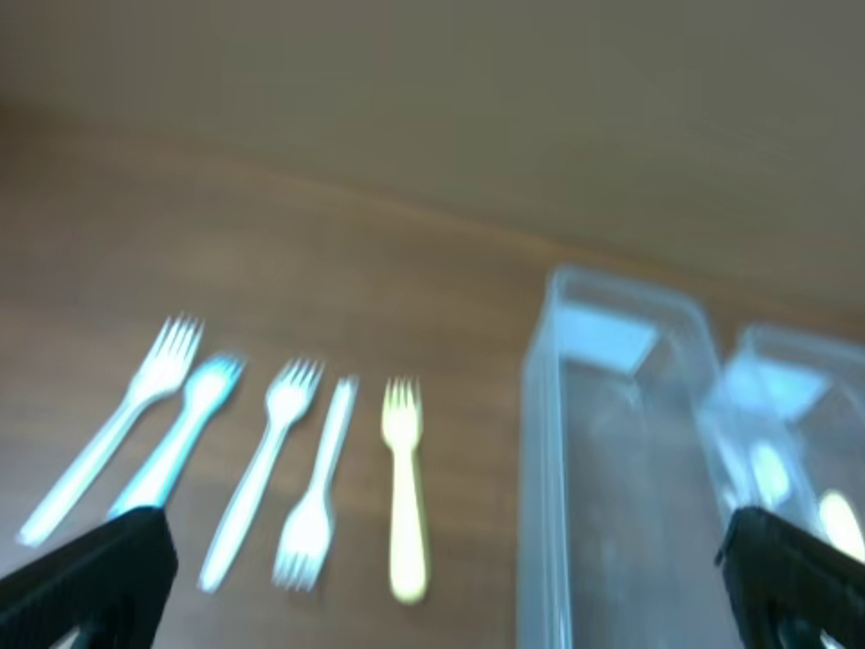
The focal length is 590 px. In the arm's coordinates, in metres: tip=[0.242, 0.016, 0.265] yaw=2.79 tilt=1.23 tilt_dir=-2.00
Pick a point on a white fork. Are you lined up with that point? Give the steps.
White fork: at (157, 379)
Going straight down, the gripper lands: below the picture
Error right in the picture ≈ -0.156 m
Error up in the picture ≈ 0.224 m
Picture right, in the arm's axes = (cos(yaw), sin(yaw)) = (cos(2.79), sin(2.79)) = (-0.939, 0.344)
Picture up, in the arm's axes = (-sin(yaw), cos(yaw)) = (-0.344, -0.939)
Move = error right × picture right + error up × picture up = -0.156 × (-0.939, 0.344) + 0.224 × (-0.344, -0.939) = (0.069, -0.264) m
Target = tip + move = (0.242, 0.016) + (0.069, -0.264) = (0.311, -0.248) m
Distance to move = √(0.069² + (-0.264)²) = 0.273 m
Lined up (within 0.02 m)? 0.273 ≥ 0.02, so no
